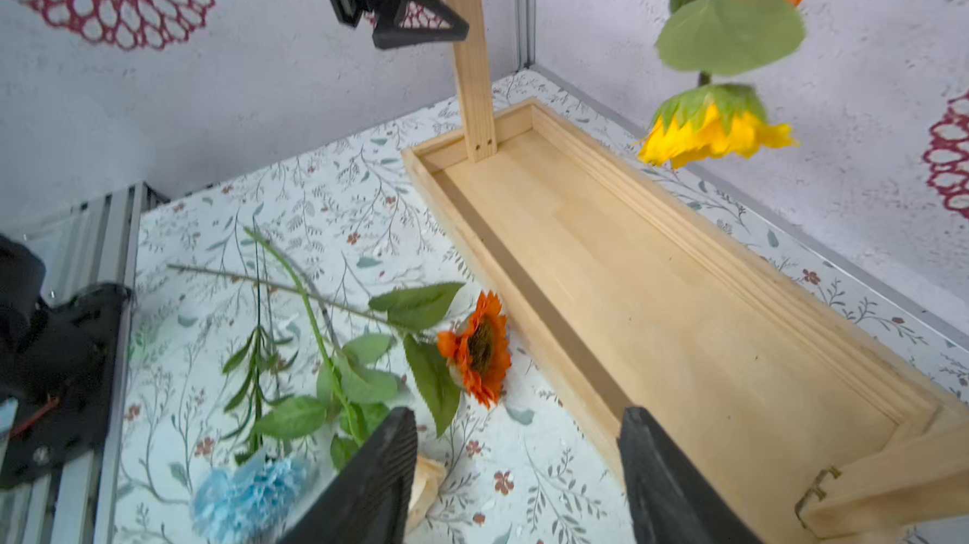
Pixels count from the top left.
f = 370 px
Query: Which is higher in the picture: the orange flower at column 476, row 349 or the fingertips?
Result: the orange flower at column 476, row 349
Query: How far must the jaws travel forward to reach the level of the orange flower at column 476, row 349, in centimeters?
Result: around 18.0 cm
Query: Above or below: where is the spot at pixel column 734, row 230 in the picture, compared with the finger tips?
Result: above
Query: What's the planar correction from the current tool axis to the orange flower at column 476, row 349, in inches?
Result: left: 1.5 in and down: 6.0 in
